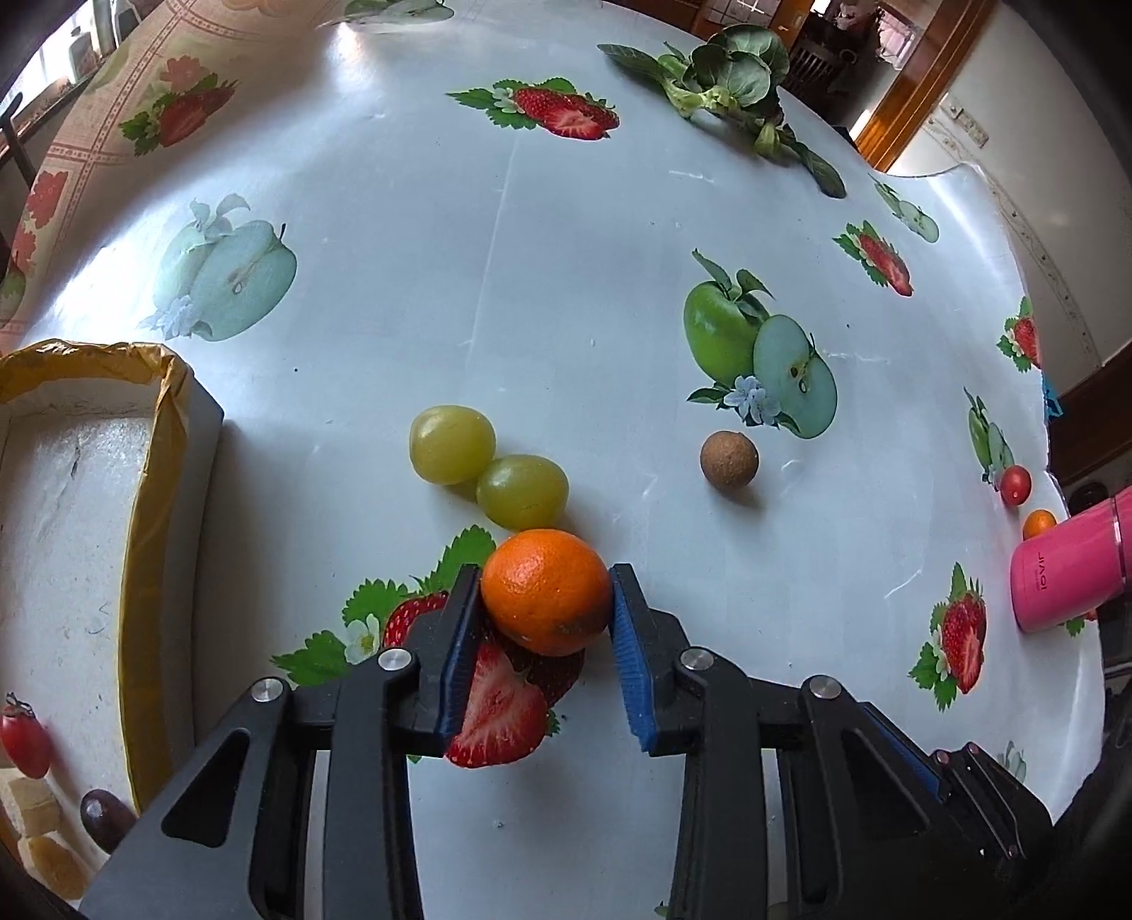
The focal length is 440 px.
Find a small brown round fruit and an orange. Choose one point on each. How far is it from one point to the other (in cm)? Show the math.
Small brown round fruit: pixel (729, 458), depth ≈ 13.9 cm
Orange: pixel (544, 586), depth ≈ 10.1 cm
Gap across the image ≈ 7.0 cm
Depth gap = 13.9 − 10.1 = 3.8 cm
Total distance = √(gap across the image² + depth gap²) = √(7.0² + 3.8²) = 8.0 cm
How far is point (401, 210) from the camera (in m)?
0.16
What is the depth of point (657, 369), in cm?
16.2
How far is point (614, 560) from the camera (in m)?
0.14
